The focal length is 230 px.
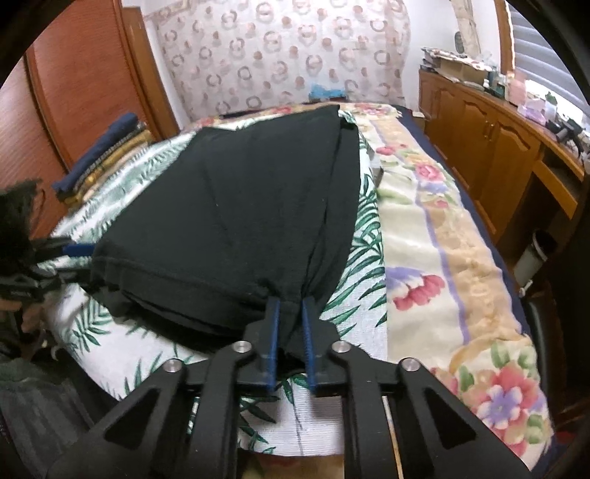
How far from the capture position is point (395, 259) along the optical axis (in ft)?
1.424

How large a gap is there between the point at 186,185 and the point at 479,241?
0.614 m

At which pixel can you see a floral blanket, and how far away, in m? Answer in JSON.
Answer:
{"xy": [443, 258], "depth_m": 0.409}

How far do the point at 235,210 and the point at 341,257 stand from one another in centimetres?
8.8

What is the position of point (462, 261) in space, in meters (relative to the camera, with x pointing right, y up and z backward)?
(0.380, -0.038, -0.391)

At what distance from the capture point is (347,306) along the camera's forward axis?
0.124 metres

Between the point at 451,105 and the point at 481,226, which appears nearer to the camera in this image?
the point at 481,226

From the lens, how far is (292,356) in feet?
0.327

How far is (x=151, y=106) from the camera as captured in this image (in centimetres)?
107.1

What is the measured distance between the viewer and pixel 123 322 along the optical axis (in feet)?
0.473

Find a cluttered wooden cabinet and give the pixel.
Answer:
[490,136]

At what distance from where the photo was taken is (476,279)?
14.11 inches

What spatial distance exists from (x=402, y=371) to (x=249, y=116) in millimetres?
1533

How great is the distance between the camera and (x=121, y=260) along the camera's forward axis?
14.0 centimetres

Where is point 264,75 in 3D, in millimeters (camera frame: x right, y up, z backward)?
(-224, 1510, -1614)

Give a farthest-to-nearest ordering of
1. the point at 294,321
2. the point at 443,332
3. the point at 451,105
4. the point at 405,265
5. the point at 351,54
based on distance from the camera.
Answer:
the point at 351,54 → the point at 451,105 → the point at 405,265 → the point at 443,332 → the point at 294,321

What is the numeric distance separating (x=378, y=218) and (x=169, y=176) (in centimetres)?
25.1

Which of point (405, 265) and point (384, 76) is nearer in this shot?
point (405, 265)

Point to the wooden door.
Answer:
[85, 81]

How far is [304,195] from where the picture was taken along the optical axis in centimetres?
17.0
